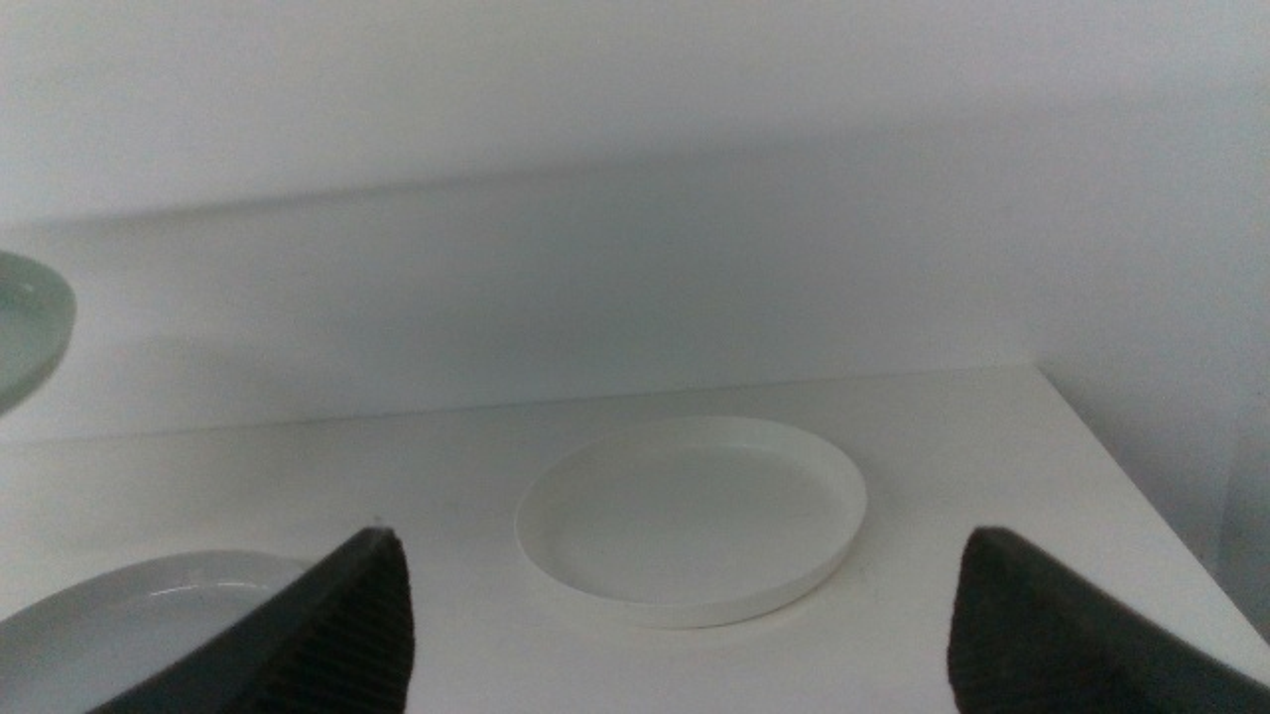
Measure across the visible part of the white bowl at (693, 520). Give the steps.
True size ≈ 17.7 cm
Opposite edges: (516, 522), (862, 522)
Size in pixels = 862 - 516 = 346 px
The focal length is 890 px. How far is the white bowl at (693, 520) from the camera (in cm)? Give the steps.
Depth = focal length * true size / size in pixels = 890 * 17.7 / 346 = 45.5 cm
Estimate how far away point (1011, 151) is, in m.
0.568
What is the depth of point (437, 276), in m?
0.630
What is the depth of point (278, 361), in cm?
66.6
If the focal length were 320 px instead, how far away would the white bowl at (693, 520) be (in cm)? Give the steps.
Depth = focal length * true size / size in pixels = 320 * 17.7 / 346 = 16.4 cm
